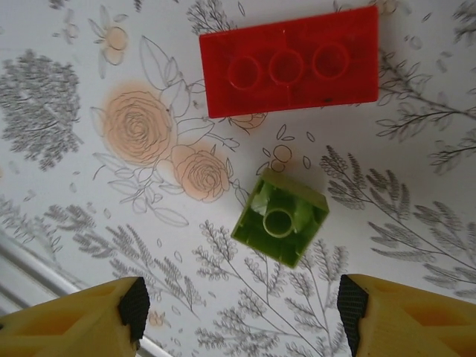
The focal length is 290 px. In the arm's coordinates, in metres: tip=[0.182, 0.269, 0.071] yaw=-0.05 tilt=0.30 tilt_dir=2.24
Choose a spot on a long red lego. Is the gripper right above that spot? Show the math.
Long red lego: at (290, 63)
Going straight down, the gripper lands at: (258, 243)
Error right in the image ~ 0.012 m
Error up in the image ~ 0.073 m
Image right, in the arm's axes = (cos(yaw), sin(yaw)) = (cos(-0.05), sin(-0.05)) = (0.999, -0.050)
Image up, in the arm's axes = (-sin(yaw), cos(yaw)) = (0.050, 0.999)
Move = error right * image right + error up * image up = 0.012 * (0.999, -0.050) + 0.073 * (0.050, 0.999) = (0.016, 0.072) m
Goal = tip + move = (0.182, 0.269) + (0.016, 0.072) = (0.198, 0.341) m
Distance to move = sqrt(0.016**2 + 0.072**2) = 0.074 m
Lined up (within 0.02 m)? 0.074 >= 0.02, so no
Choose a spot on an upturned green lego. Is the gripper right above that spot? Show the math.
Upturned green lego: at (281, 217)
Going straight down, the gripper lands at: (258, 243)
Error right in the image ~ 0.009 m
Error up in the image ~ 0.010 m
Image right, in the arm's axes = (cos(yaw), sin(yaw)) = (cos(-0.05), sin(-0.05)) = (0.999, -0.050)
Image up, in the arm's axes = (-sin(yaw), cos(yaw)) = (0.050, 0.999)
Move = error right * image right + error up * image up = 0.009 * (0.999, -0.050) + 0.010 * (0.050, 0.999) = (0.009, 0.010) m
Goal = tip + move = (0.182, 0.269) + (0.009, 0.010) = (0.191, 0.279) m
Distance to move = sqrt(0.009**2 + 0.010**2) = 0.013 m
Lined up (within 0.02 m)? 0.013 < 0.02, so yes
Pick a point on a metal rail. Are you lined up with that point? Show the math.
Metal rail: at (30, 275)
Going straight down, the gripper lands at: (258, 243)
Error right in the image ~ -0.157 m
Error up in the image ~ -0.047 m
Image right, in the arm's axes = (cos(yaw), sin(yaw)) = (cos(-0.05), sin(-0.05)) = (0.999, -0.050)
Image up, in the arm's axes = (-sin(yaw), cos(yaw)) = (0.050, 0.999)
Move = error right * image right + error up * image up = -0.157 * (0.999, -0.050) + (-0.047) * (0.050, 0.999) = (-0.159, -0.039) m
Goal = tip + move = (0.182, 0.269) + (-0.159, -0.039) = (0.023, 0.230) m
Distance to move = sqrt((-0.159)**2 + (-0.039)**2) = 0.164 m
Lined up (within 0.02 m)? 0.164 >= 0.02, so no
